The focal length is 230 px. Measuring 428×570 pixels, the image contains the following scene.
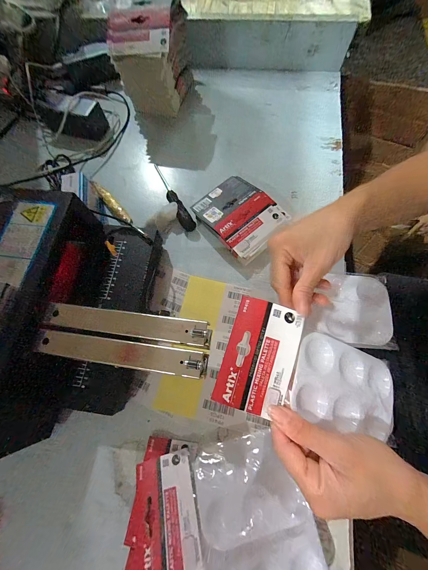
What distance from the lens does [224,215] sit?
0.366 m

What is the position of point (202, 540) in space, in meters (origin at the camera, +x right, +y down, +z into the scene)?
(-0.011, 0.256, 0.226)

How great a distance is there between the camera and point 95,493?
0.920ft

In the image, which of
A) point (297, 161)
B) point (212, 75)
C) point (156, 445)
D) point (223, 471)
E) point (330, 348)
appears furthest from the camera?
point (212, 75)

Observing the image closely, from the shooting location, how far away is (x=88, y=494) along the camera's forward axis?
279 mm

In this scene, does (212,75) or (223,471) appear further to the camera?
(212,75)

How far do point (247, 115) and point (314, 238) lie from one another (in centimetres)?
42.4

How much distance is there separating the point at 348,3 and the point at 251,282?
631mm

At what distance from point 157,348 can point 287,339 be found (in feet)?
0.421

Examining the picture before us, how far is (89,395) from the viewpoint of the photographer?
0.281 metres

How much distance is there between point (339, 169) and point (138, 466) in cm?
57.0

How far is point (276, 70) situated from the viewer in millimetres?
523

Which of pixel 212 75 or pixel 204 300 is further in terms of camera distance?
pixel 212 75

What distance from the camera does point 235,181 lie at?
396mm

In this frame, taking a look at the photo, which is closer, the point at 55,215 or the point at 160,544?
the point at 160,544

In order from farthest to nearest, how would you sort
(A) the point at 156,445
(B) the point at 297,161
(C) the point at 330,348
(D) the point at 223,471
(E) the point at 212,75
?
1. (E) the point at 212,75
2. (B) the point at 297,161
3. (A) the point at 156,445
4. (D) the point at 223,471
5. (C) the point at 330,348

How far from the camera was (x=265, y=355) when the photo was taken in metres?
0.207

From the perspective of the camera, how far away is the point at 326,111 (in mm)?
469

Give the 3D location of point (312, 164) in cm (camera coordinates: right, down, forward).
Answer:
(19.1, -23.4, 43.6)

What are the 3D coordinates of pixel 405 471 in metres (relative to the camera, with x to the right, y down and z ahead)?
(0.139, 0.135, 0.164)

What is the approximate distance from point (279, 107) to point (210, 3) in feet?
0.926

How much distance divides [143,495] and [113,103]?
70.4cm

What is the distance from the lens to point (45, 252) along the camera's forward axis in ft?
0.900
